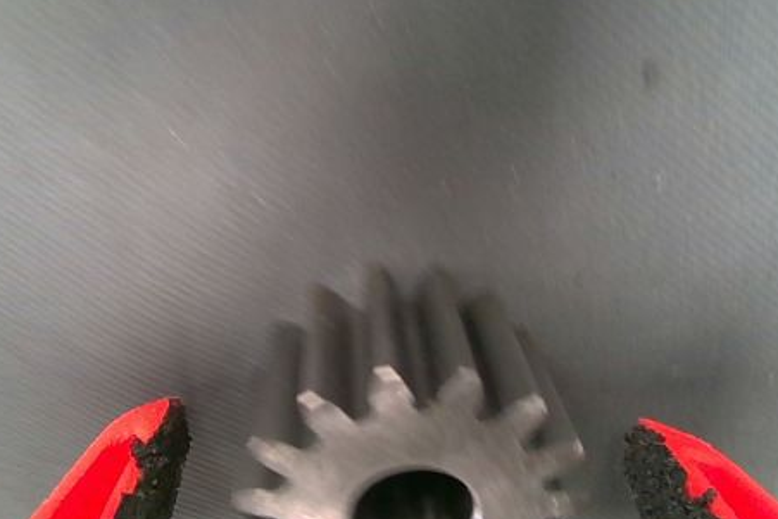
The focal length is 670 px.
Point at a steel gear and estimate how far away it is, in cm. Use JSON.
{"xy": [416, 500], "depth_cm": 8.6}
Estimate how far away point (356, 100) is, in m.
0.078
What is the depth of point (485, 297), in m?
0.091
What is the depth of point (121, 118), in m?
0.078
